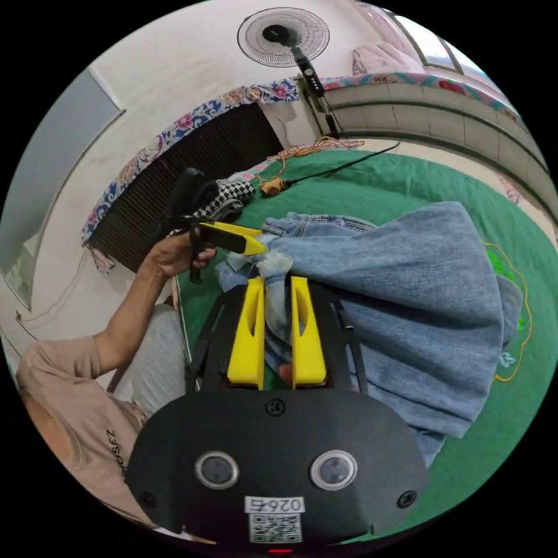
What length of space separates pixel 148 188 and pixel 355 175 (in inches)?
49.72

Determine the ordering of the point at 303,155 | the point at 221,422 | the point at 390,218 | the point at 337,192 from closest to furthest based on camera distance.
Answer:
the point at 221,422
the point at 390,218
the point at 337,192
the point at 303,155

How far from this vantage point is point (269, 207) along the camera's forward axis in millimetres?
587

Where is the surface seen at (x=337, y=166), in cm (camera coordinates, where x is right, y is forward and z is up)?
(22.8, 52.3, 45.5)

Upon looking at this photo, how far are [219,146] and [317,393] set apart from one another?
4.531 ft

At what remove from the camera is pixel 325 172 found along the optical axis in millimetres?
551

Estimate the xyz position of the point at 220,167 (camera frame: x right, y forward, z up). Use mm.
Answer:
(-444, 982, 845)

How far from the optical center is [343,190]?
0.444m

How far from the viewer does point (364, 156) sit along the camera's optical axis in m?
0.474

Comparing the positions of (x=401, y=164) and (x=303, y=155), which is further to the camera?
(x=303, y=155)

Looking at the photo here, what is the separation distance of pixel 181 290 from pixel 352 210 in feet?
2.015

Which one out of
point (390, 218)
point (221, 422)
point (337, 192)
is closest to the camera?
point (221, 422)

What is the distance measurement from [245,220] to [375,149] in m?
0.650

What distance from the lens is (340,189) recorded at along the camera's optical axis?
45.6 centimetres

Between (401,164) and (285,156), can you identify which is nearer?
(401,164)

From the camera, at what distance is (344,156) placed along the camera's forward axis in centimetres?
54.8

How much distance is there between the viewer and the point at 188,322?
0.418 m

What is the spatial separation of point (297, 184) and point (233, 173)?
762mm

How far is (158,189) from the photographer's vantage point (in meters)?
0.845

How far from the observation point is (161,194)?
0.875m

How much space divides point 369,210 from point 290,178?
46.5 cm

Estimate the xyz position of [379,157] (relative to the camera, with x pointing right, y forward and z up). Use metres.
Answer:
(0.363, 0.424, 0.456)

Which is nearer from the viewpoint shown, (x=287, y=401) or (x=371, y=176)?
(x=287, y=401)
